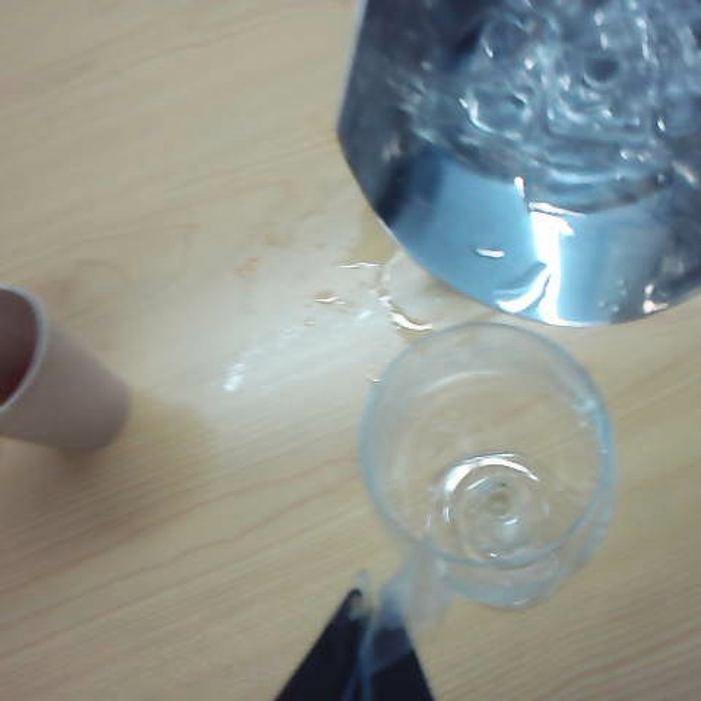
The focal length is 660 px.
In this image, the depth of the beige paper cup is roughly 33.4 cm.
